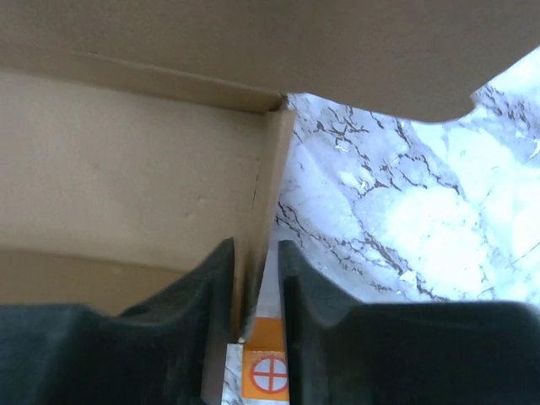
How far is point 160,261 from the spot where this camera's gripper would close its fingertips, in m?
0.06

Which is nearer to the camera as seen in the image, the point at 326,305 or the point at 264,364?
the point at 326,305

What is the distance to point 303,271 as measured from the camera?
0.10 m

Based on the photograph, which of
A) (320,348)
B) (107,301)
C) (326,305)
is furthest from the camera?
(107,301)

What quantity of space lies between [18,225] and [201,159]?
0.321 feet

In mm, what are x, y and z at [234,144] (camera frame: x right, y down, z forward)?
(-18, -29, 164)

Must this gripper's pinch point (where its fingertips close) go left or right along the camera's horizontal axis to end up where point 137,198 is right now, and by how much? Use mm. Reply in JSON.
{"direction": "left", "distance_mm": 60}

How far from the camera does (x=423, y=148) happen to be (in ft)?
0.54

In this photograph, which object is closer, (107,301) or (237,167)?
(107,301)

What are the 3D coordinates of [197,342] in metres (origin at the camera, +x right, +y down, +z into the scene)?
(-0.014, 0.027, 0.064)

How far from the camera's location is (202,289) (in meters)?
0.09

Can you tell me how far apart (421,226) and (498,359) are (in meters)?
0.15

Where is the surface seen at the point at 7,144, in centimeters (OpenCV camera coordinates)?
(-12.4, -2.8, 15.4)

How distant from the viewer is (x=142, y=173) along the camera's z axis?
16.3cm

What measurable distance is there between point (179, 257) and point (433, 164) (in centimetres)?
13.8

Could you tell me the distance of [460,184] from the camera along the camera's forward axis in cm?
16.8

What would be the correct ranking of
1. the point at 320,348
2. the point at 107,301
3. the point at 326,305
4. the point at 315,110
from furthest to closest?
the point at 315,110, the point at 107,301, the point at 326,305, the point at 320,348

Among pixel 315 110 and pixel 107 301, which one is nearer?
pixel 107 301

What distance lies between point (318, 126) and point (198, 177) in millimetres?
65

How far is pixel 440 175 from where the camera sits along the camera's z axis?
0.550 feet

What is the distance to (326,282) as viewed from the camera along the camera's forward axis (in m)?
0.09

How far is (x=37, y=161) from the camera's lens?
157 mm

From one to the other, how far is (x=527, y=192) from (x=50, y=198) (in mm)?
240

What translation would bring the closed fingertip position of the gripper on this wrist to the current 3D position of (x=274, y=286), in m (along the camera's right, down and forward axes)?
(0.008, 0.026, 0.031)

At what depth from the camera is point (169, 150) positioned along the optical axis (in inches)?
6.40

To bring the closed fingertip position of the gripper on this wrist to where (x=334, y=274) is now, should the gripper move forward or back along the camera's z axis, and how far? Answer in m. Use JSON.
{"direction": "forward", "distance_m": 0.029}
